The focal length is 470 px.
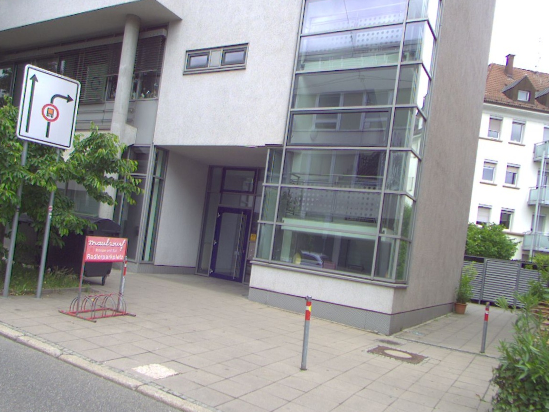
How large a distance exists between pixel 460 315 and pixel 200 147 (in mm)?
10020

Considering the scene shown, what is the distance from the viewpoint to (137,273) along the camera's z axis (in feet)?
43.0

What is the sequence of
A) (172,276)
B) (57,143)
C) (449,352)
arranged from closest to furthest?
(57,143)
(449,352)
(172,276)

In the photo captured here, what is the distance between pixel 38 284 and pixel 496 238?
1050 inches

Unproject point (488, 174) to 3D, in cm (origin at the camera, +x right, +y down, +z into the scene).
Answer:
(1747, -238, 3991)

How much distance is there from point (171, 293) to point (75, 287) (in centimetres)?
230

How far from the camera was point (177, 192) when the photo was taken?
14.3 m

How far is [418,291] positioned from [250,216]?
556cm

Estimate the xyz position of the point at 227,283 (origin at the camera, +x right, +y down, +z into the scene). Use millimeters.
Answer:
(-1443, 2279, 14135)

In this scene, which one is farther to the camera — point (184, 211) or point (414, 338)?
point (184, 211)

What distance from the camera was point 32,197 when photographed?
27.6ft

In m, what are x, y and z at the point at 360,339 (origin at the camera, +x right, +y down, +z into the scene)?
(1.60, 2.40, 8.73)

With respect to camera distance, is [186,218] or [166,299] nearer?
[166,299]

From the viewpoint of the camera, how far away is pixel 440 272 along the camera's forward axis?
44.4ft

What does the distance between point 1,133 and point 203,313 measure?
4523 millimetres

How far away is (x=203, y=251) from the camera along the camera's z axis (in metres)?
15.7

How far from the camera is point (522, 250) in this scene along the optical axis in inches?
1378

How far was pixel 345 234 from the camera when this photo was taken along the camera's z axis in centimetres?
1068

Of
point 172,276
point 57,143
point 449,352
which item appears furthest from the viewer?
point 172,276

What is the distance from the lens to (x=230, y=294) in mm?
11763

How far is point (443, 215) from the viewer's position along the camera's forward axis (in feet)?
43.4

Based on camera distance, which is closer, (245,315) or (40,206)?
(40,206)

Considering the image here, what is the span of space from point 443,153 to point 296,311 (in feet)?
18.2
